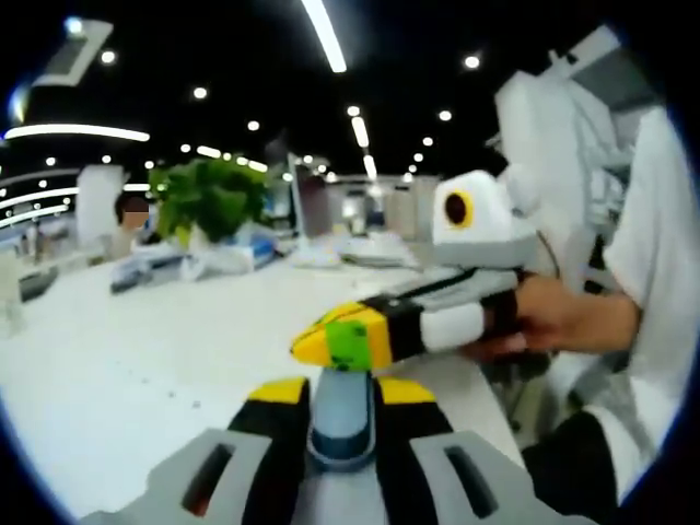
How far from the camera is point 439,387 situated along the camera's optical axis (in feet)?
0.427

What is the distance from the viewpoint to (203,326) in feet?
0.679

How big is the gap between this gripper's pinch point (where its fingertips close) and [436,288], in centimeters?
7.6

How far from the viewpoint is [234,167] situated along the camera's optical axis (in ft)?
1.429

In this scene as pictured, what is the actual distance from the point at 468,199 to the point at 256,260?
417 mm

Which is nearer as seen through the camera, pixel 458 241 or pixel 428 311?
pixel 428 311

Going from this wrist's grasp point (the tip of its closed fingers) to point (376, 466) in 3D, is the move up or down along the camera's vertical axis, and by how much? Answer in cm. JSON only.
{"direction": "down", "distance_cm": 2.5}

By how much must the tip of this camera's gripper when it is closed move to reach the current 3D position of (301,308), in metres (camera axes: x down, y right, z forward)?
(-0.007, -0.052, 0.142)

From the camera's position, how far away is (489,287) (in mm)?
112

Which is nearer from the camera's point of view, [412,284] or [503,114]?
[412,284]

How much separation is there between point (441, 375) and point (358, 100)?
3.956 meters

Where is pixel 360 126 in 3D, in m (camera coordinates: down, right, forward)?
(-2.756, 0.234, 3.814)

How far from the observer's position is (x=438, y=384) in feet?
0.436

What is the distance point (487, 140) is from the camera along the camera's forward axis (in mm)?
3632

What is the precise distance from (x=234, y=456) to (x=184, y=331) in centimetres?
19.7

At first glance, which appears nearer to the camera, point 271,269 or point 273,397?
point 273,397

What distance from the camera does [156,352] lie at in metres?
0.146

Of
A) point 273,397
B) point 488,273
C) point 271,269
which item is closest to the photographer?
point 273,397

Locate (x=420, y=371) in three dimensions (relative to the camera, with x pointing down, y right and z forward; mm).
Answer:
(71, 52, 150)

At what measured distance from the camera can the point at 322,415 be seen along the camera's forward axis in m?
0.079

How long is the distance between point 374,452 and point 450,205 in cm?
15.7

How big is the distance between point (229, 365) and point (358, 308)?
0.358 ft

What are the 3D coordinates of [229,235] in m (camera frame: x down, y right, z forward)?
(-0.077, -0.258, 0.456)

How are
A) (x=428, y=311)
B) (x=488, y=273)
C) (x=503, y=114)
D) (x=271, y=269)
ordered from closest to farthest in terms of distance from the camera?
(x=428, y=311) → (x=488, y=273) → (x=271, y=269) → (x=503, y=114)

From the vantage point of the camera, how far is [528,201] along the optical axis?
11.6cm

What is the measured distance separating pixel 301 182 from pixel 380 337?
54.5 centimetres

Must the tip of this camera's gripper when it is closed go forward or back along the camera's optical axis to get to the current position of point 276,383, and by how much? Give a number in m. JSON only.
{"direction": "back", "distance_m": 0.028}
